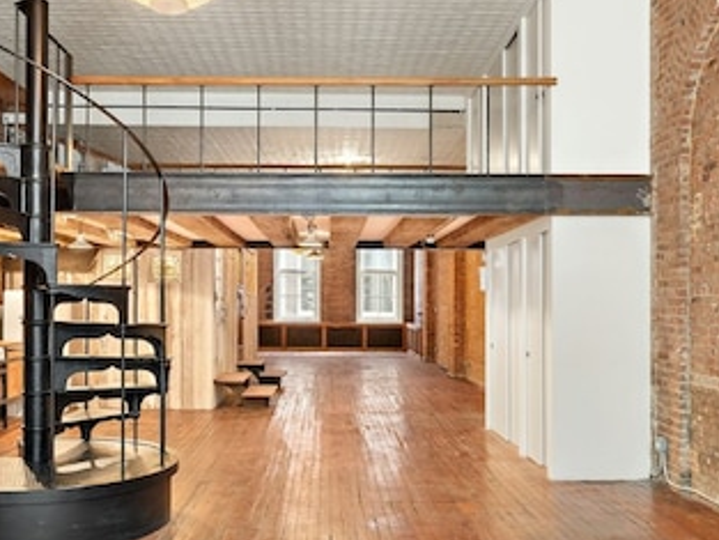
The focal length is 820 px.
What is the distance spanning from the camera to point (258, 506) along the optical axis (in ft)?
18.5

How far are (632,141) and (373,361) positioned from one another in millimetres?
12454

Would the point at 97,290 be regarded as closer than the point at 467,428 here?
Yes

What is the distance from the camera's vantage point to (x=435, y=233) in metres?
10.2

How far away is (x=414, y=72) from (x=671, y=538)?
6429 millimetres

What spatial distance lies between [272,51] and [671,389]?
5.46 m

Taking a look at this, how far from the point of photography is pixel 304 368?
1690 centimetres

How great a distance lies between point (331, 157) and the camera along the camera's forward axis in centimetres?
1372

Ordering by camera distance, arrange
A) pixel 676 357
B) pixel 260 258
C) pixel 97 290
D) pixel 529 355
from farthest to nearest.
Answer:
pixel 260 258
pixel 529 355
pixel 676 357
pixel 97 290

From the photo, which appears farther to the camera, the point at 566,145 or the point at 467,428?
the point at 467,428

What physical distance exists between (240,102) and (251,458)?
5366mm

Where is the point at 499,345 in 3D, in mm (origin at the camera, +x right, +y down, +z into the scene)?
(1462, 795, 8555)

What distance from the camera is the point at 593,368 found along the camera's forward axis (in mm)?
6488

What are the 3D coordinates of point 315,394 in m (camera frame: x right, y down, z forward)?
(-0.66, 1.90, 12.48)

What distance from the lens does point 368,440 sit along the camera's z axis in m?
8.37

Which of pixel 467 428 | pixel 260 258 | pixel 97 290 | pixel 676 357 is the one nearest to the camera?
pixel 97 290

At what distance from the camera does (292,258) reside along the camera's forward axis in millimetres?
22445

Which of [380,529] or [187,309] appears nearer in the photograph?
[380,529]

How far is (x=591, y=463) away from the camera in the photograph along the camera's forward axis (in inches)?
254

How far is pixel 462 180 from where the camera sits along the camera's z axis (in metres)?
6.56

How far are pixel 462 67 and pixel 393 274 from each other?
13.1m

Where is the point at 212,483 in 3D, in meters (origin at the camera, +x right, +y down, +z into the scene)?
(-1.14, 1.66, 6.32)

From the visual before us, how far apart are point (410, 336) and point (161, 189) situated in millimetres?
15827
